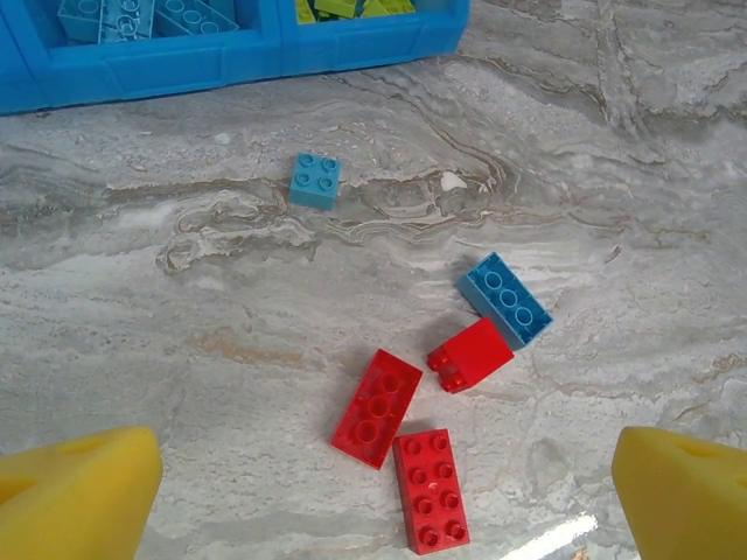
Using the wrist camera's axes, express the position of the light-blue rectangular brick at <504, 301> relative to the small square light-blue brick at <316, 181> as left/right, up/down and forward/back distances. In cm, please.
right by 13.3 cm; down by 8.4 cm; forward by 0.5 cm
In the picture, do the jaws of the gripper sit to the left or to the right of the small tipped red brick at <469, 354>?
left
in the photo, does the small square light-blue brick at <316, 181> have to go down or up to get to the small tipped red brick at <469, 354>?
down
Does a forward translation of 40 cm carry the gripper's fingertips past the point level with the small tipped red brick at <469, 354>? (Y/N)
Y
